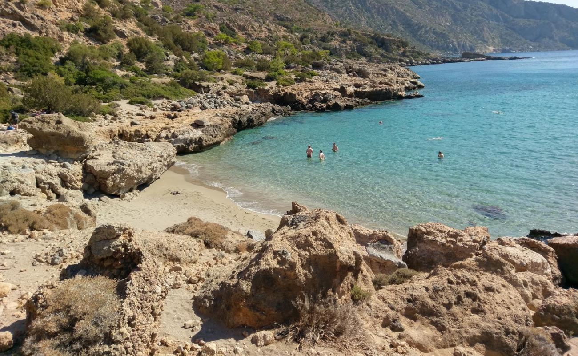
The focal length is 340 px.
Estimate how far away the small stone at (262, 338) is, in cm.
405.5
